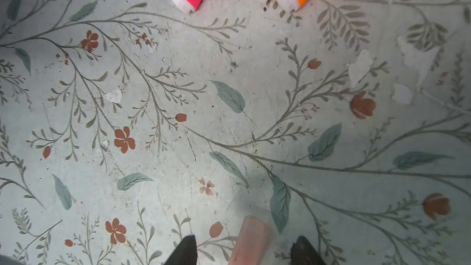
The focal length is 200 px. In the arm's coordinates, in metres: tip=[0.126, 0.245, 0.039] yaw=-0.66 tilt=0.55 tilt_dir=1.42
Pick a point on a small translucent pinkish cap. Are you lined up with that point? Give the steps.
Small translucent pinkish cap: at (247, 253)
Where the gripper would land: (257, 221)
Error right in the image ≈ -0.005 m
Error up in the image ≈ -0.018 m
Image right, in the arm's axes = (cos(yaw), sin(yaw)) = (cos(-0.66), sin(-0.66)) = (0.790, -0.613)
Image up, in the arm's axes = (-sin(yaw), cos(yaw)) = (0.613, 0.790)
Move = error right × image right + error up × image up = -0.005 × (0.790, -0.613) + (-0.018) × (0.613, 0.790) = (-0.015, -0.011) m
New position = tip + move = (0.126, 0.245) + (-0.015, -0.011) = (0.111, 0.234) m
Distance to move = √((-0.015)² + (-0.011)²) = 0.019 m
Lined up (within 0.02 m)? 0.019 < 0.02, so yes
